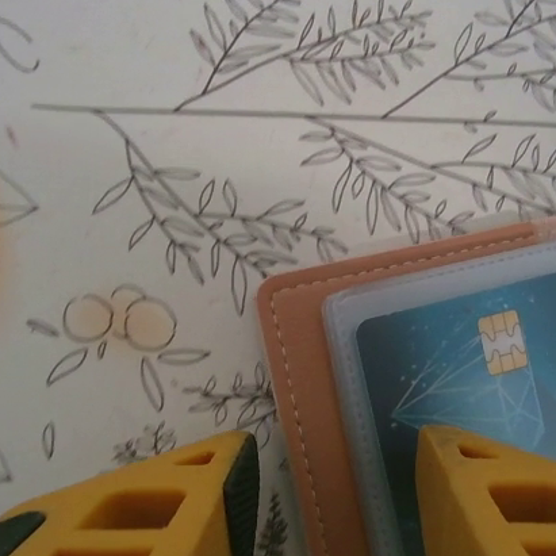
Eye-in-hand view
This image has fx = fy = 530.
Along the tool's pointing axis, how far past the tip is the teal credit card? 1.4 cm
Which horizontal and vertical shift centers the end effector on the teal credit card? Right 3.6 cm and up 1.0 cm
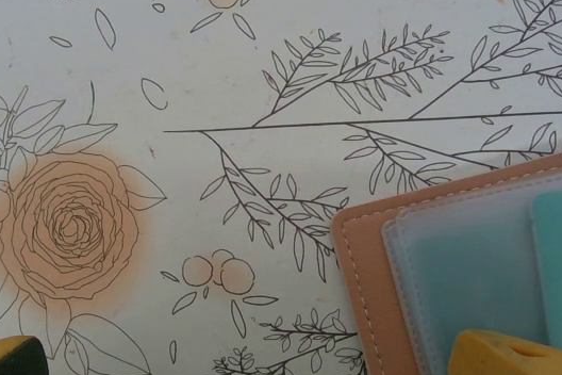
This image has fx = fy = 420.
Along the tool's pointing axis, how far past the tip is the teal credit card at pixel 556,210? 1.7 cm
Which horizontal and vertical shift centers the end effector on the teal credit card at pixel 556,210? Right 7.1 cm and up 2.8 cm
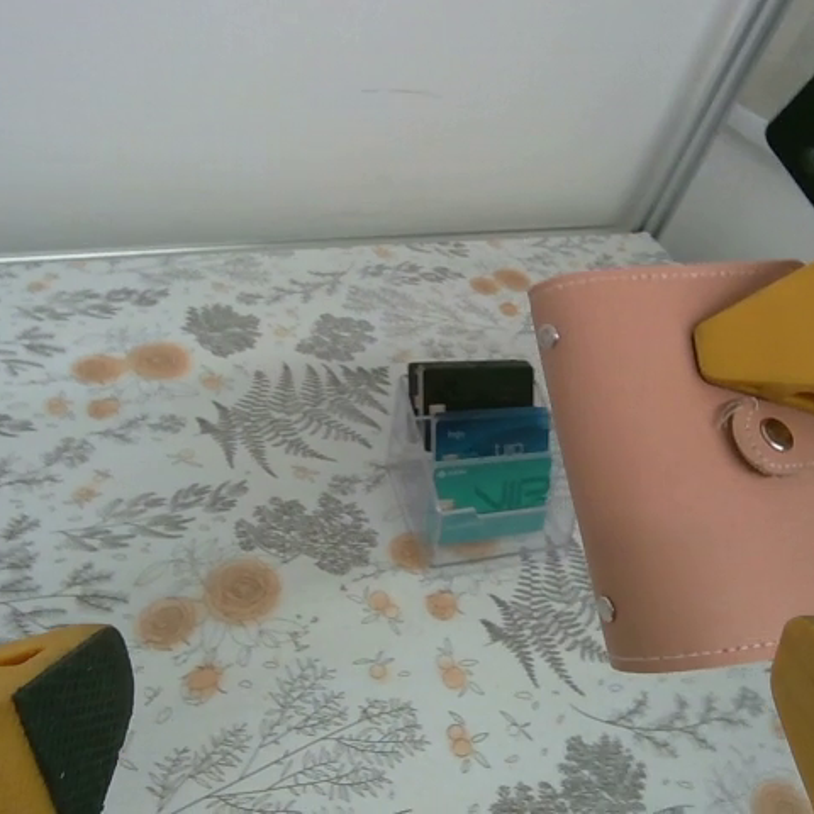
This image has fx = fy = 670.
Along the tool's pointing axis, how far past the tip is the card holder at pixel 723,526? 7.0 cm
